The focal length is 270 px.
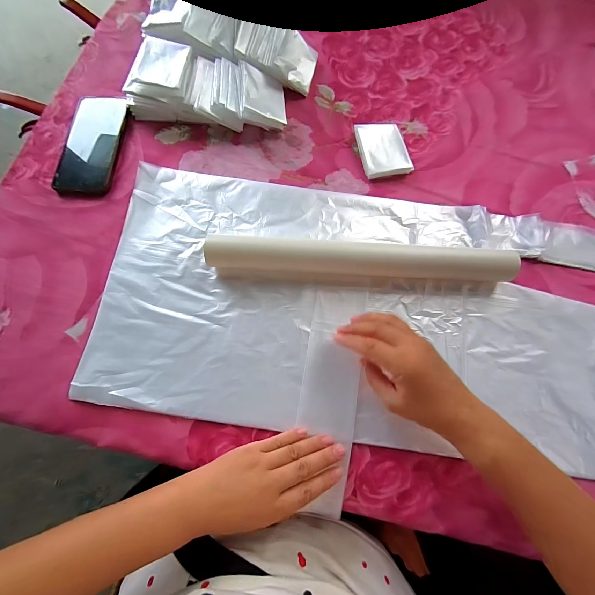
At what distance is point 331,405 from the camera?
0.991 ft

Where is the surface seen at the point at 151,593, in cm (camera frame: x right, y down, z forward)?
(-14.5, 29.3, 27.0)

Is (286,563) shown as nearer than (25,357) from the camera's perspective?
Yes

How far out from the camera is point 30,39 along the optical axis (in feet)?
4.063

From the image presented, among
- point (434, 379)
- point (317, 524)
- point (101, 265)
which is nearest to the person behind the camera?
point (434, 379)

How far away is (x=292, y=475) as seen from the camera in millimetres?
252

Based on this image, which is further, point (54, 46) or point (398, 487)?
point (54, 46)

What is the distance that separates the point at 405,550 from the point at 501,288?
33.9 centimetres

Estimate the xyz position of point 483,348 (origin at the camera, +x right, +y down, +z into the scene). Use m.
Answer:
(0.218, 0.060, 0.319)

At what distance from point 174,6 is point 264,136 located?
0.782ft

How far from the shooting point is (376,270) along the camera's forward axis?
0.345m

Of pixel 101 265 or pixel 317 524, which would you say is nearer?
pixel 317 524

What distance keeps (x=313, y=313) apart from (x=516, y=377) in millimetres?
242

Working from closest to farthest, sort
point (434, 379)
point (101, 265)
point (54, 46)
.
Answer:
point (434, 379)
point (101, 265)
point (54, 46)

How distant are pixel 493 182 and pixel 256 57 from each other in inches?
14.92

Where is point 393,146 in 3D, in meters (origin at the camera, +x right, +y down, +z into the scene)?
(0.135, -0.211, 0.382)

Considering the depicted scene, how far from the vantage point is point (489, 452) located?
21.8cm

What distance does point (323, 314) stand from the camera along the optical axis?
0.328 metres

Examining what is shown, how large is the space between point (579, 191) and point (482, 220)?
164 mm

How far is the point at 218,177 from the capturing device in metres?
0.372

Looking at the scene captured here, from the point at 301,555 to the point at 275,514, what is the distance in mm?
72

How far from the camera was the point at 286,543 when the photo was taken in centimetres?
27.2

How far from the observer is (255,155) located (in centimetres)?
38.7
